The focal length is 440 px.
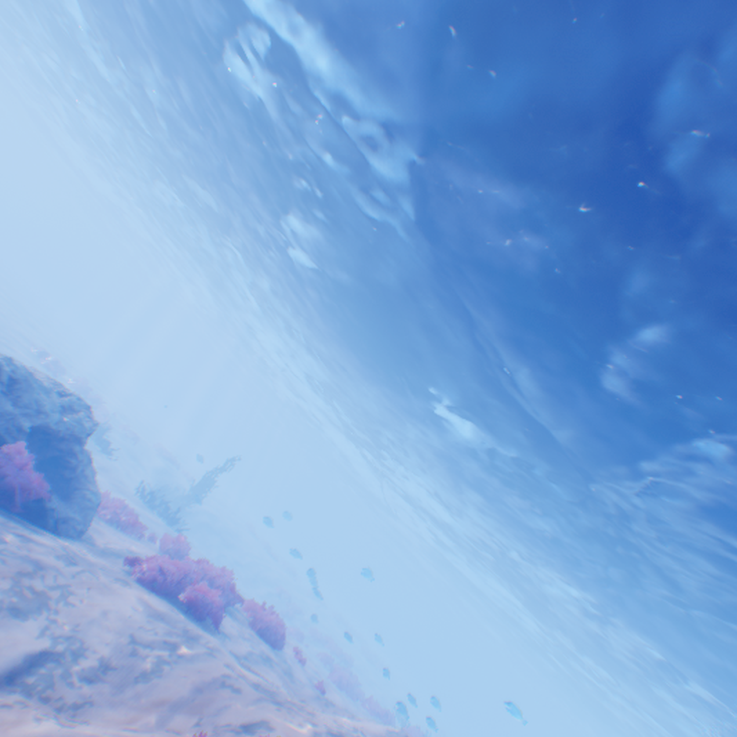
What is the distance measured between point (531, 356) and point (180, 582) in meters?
11.3

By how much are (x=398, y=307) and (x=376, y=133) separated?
271 inches

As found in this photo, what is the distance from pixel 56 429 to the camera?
10.5 metres

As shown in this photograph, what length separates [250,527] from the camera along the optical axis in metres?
44.3

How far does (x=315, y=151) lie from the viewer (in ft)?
49.7

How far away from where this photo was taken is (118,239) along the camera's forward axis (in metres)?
74.9

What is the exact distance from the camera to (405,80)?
10.5 m

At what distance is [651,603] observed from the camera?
18131 mm

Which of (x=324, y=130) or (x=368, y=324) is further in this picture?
(x=368, y=324)

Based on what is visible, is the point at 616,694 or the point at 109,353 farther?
the point at 109,353

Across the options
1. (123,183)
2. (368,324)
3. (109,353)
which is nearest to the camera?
(368,324)

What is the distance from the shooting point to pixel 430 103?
1032 centimetres

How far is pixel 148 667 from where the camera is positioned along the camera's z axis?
6.49 m

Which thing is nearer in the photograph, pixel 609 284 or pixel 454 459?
pixel 609 284

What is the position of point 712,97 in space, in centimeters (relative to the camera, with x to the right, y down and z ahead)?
(505, -395, 638)

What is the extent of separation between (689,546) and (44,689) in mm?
16650

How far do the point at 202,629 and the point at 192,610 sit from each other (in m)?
1.39

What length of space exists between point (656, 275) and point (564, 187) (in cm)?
258

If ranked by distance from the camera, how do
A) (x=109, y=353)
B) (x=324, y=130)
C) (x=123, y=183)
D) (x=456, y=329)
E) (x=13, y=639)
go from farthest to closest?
(x=109, y=353) > (x=123, y=183) > (x=456, y=329) > (x=324, y=130) > (x=13, y=639)

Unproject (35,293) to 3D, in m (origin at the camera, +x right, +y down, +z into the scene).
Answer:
(-36.47, -8.05, 51.35)

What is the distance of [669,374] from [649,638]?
731 inches

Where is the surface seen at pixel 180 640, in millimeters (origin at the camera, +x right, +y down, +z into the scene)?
(-3188, 4667, 7538)

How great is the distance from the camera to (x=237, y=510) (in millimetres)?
48994
